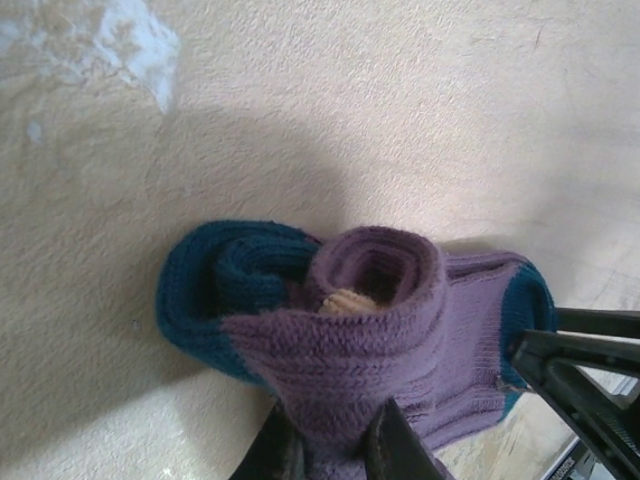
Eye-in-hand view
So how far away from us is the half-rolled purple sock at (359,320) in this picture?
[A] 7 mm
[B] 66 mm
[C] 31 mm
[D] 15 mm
[B] 66 mm
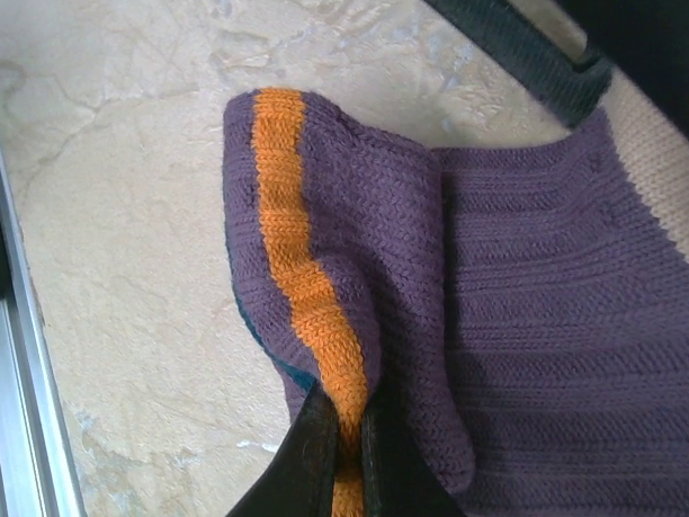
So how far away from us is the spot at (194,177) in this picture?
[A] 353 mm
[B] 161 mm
[B] 161 mm
